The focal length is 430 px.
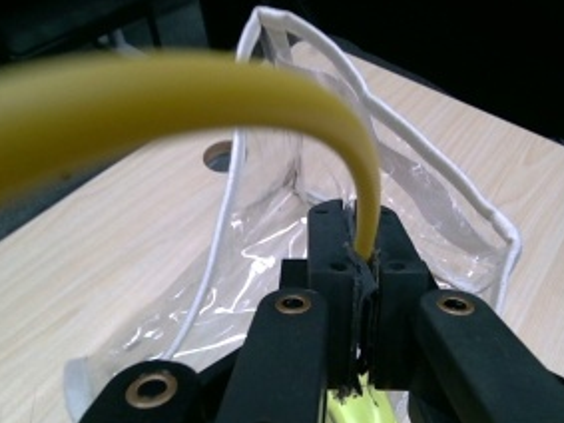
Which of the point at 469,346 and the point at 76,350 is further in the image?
the point at 76,350

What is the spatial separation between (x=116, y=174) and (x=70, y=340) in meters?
0.182

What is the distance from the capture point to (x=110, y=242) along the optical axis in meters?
0.412

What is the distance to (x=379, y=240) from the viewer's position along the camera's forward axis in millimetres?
94

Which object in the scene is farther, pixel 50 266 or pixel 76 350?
pixel 50 266

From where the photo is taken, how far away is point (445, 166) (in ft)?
0.633

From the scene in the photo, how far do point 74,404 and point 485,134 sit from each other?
47.7 cm

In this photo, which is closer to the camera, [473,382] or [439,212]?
[473,382]

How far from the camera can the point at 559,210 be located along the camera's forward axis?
1.363ft

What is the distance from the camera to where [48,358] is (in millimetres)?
345

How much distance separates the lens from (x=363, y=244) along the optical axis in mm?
89

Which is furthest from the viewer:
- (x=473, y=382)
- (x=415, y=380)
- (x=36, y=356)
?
(x=36, y=356)

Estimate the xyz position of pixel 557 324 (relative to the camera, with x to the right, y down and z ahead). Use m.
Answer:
(0.229, 0.094, 0.342)

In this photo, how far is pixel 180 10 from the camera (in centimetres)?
196.1

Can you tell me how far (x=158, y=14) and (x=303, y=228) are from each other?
1856 millimetres

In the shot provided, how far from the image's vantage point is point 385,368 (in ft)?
0.275

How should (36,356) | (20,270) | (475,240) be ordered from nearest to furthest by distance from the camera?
(475,240), (36,356), (20,270)

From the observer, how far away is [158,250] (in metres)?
0.405

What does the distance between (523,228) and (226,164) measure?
0.308m

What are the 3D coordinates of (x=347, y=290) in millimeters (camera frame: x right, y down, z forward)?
(13, 15, 84)

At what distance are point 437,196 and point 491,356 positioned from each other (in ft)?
0.606

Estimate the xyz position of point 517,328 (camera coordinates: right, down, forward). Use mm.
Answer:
(194, 96, 341)

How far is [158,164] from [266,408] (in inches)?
17.61
